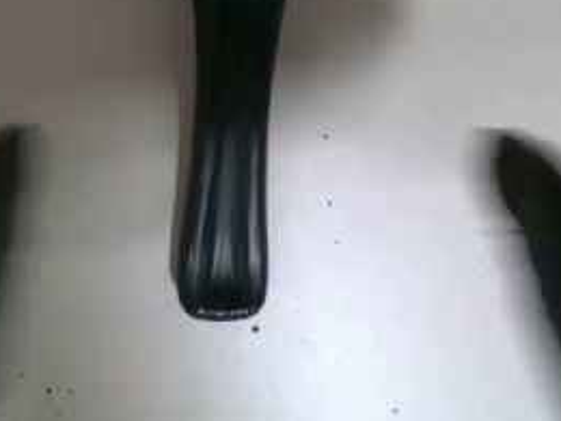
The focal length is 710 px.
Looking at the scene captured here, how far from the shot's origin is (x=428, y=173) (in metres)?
0.188

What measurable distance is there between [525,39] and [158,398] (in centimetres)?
13.5

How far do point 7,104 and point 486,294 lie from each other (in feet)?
0.449

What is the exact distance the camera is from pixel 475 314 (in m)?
0.204

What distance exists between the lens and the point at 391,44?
176 mm

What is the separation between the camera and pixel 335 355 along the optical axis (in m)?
0.200

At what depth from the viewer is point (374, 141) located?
0.183 m

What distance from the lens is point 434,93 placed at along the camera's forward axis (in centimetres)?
18.2

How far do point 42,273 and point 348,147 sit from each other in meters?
0.085

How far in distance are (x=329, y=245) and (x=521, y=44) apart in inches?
2.78

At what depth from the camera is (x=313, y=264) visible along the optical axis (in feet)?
0.623

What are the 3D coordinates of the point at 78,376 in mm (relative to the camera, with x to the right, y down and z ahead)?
(-55, 45, 189)

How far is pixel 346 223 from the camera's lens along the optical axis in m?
0.188

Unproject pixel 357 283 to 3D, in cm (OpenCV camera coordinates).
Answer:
(2.0, 2.0, 19.4)

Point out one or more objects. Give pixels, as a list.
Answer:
- black spoon [231,59]
